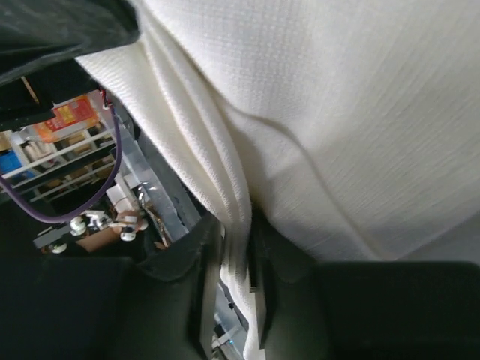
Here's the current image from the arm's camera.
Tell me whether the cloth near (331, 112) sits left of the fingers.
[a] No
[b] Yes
a
